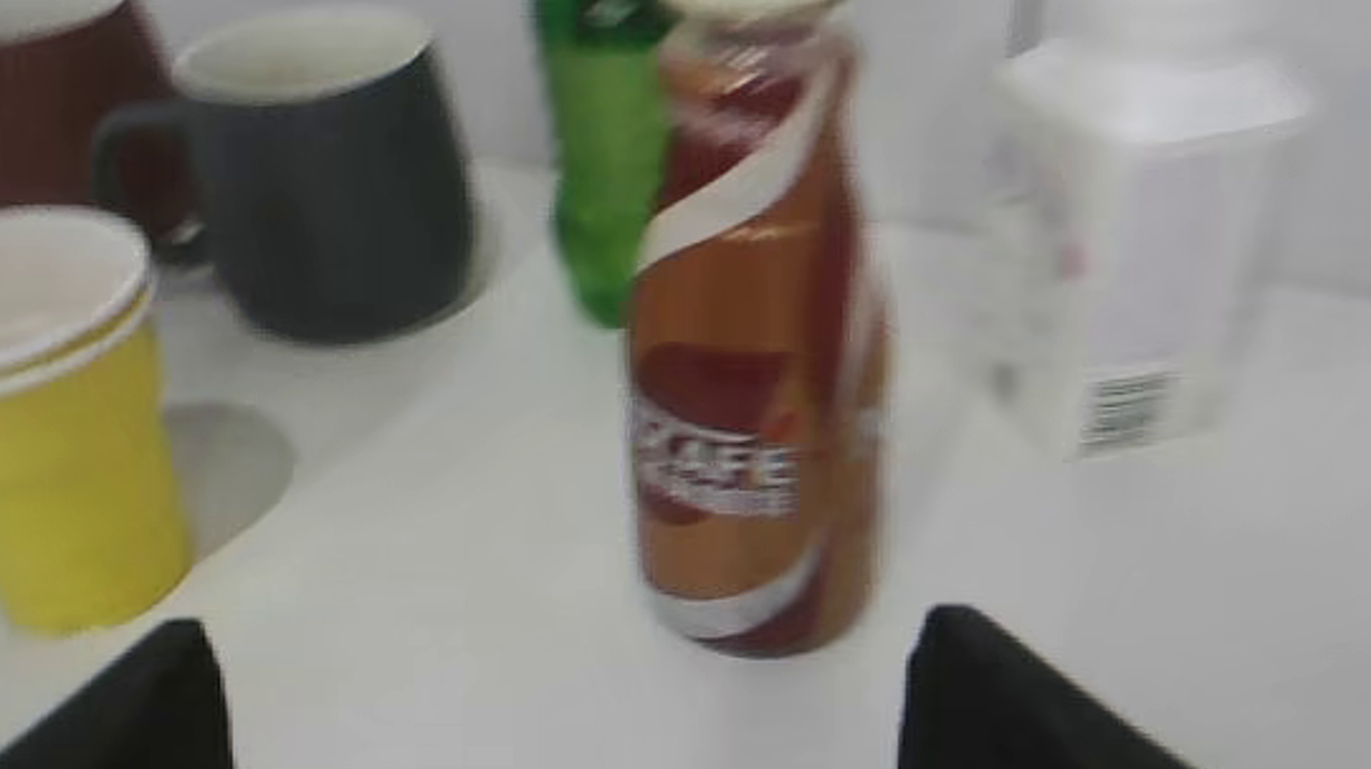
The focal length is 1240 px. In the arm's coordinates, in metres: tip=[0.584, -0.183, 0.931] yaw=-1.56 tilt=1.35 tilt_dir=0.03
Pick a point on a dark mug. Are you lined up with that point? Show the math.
Dark mug: pixel (332, 188)
Where the gripper would land if lowered straight down: below the picture
Offset right in the picture ≈ -0.065 m
Offset up in the picture ≈ 0.235 m
Picture right, in the arm's axes = (cos(yaw), sin(yaw)) = (cos(-1.56), sin(-1.56)) = (0.011, -1.000)
Picture up, in the arm's axes = (-sin(yaw), cos(yaw)) = (1.000, 0.011)
Move = offset right * picture right + offset up * picture up = -0.065 * (0.011, -1.000) + 0.235 * (1.000, 0.011) = (0.234, 0.068) m
Goal = tip + move = (0.584, -0.183) + (0.234, 0.068) = (0.818, -0.115) m
Distance to move = sqrt(0.234^2 + 0.068^2) = 0.244 m
Lined up (within 0.02 m)? 0.244 >= 0.02, so no
